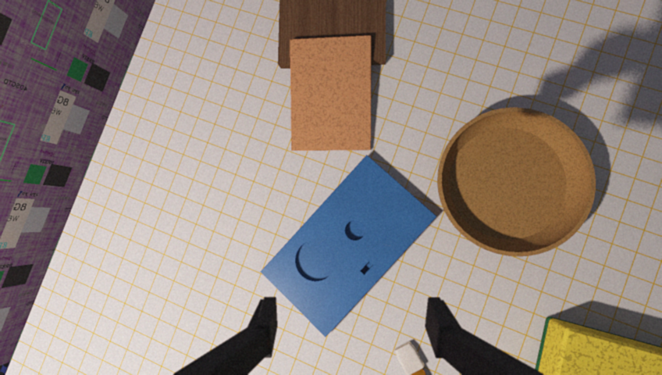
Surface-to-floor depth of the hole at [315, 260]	0.005 meters
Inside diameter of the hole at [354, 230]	0.018 meters
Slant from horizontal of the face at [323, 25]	0 degrees
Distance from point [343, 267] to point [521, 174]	0.175 meters
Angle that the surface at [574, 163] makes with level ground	60 degrees
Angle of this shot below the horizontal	81 degrees
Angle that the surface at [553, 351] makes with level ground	90 degrees
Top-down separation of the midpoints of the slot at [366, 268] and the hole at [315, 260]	0.046 meters
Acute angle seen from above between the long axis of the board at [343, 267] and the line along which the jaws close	48 degrees
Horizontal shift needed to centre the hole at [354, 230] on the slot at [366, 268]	0.035 meters
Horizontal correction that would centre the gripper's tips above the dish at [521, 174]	0.139 meters
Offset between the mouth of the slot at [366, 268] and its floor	0.009 meters
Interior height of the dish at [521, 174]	0.020 meters
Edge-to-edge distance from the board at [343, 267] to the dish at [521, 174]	0.009 meters
